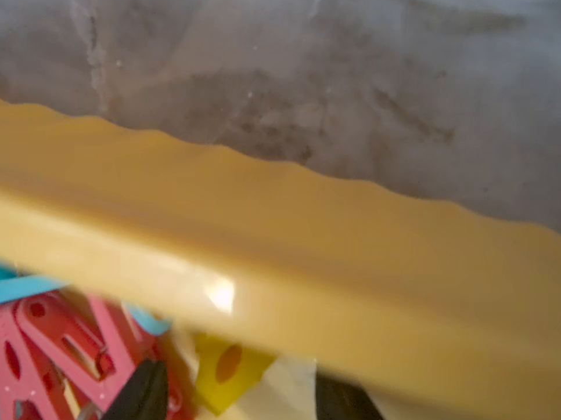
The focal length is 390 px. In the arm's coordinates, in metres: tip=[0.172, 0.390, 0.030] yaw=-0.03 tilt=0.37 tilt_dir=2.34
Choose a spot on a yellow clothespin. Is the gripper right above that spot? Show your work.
Yellow clothespin: at (227, 372)
Going straight down, the gripper lands at: (245, 379)
Error right in the picture ≈ -0.004 m
Error up in the picture ≈ 0.005 m
Picture right, in the arm's axes = (cos(yaw), sin(yaw)) = (cos(-0.03), sin(-0.03)) = (1.000, -0.030)
Picture up, in the arm's axes = (-sin(yaw), cos(yaw)) = (0.030, 1.000)
Move = error right × picture right + error up × picture up = -0.004 × (1.000, -0.030) + 0.005 × (0.030, 1.000) = (-0.004, 0.005) m
Goal = tip + move = (0.172, 0.390) + (-0.004, 0.005) = (0.168, 0.395) m
Length of the move = √((-0.004)² + 0.005²) = 0.006 m
Lined up (within 0.02 m)? 0.006 < 0.02, so yes
